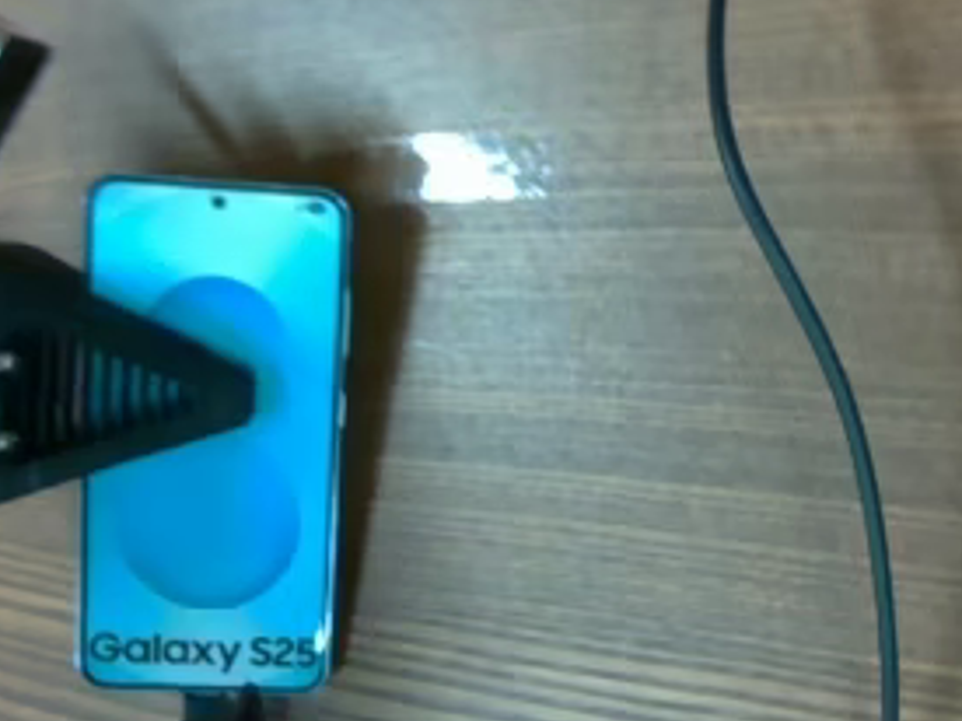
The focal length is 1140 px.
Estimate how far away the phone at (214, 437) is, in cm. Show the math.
Actual size ≈ 13.8 cm
Edges: (208, 686), (221, 182)
Size in pixels = √((221 − 208)² + (686 − 182)²) = 504 px
Depth = focal length × actual size / size in pixels = 1140 × 13.8 / 504 = 31.2 cm
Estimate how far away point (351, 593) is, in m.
0.331
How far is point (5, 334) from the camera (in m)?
0.268
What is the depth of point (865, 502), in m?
0.267
